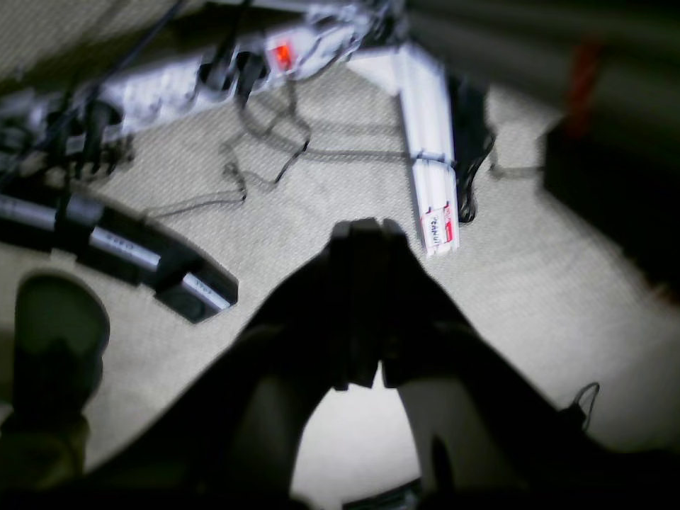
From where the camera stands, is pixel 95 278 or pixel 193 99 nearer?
pixel 193 99

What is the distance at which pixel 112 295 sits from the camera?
0.588 m

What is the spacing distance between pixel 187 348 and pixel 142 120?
408mm

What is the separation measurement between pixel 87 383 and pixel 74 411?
0.139ft

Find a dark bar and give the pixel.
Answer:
[107,248]

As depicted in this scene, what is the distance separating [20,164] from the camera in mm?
422

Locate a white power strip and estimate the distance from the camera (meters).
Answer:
[184,85], 0.399 meters

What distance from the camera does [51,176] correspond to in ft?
1.476

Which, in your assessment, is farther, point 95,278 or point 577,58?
point 95,278

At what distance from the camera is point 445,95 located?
1.680 ft

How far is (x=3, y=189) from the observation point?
438 millimetres

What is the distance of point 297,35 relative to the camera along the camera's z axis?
15.68 inches

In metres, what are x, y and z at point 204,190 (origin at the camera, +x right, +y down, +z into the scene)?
(-0.183, -0.087, 0.536)

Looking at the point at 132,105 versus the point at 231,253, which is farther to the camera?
the point at 231,253

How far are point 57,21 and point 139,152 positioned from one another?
0.147 m

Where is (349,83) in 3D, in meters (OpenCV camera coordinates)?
(0.013, -0.213, 0.480)

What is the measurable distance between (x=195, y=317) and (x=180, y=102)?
0.307 metres

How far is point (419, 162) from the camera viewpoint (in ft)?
1.858

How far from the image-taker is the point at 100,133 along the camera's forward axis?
0.404 metres

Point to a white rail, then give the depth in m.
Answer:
(428, 142), 0.547 m
